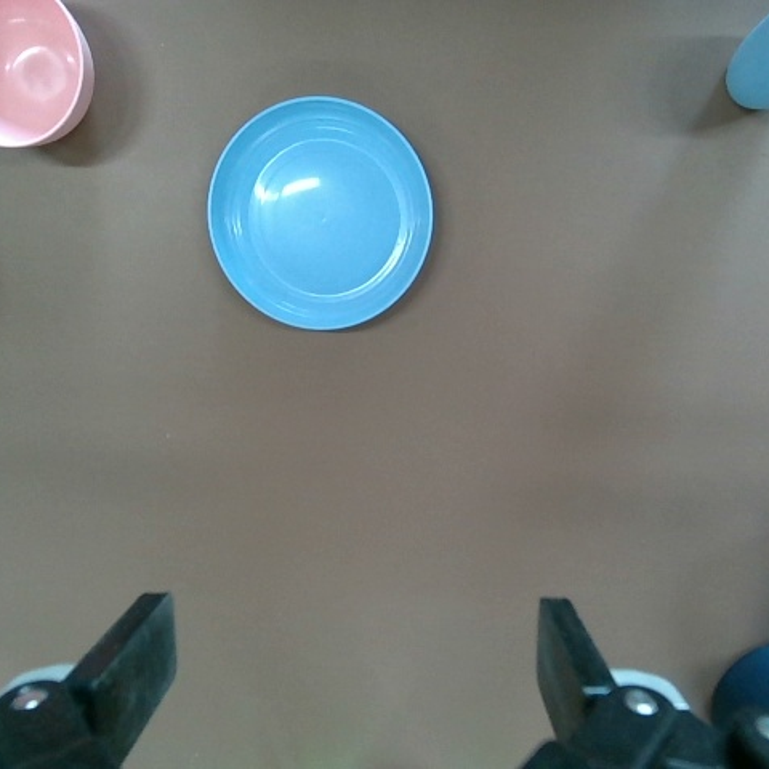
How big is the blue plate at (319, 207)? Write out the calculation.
Actual size ~ 20.1 cm
Edge pixels: (320, 96), (320, 329)
Size in the image = 329 - 96 = 233 px
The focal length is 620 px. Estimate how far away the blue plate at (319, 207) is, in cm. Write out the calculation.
Distance from the camera = focal length * actual size / size in the image = 620 * 20.1 / 233 = 53.5 cm
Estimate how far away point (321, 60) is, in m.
0.542
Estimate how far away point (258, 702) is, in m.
0.667
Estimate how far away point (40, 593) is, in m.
0.655
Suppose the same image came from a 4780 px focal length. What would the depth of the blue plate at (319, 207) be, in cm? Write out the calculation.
Distance from the camera = focal length * actual size / size in the image = 4780 * 20.1 / 233 = 412.4 cm
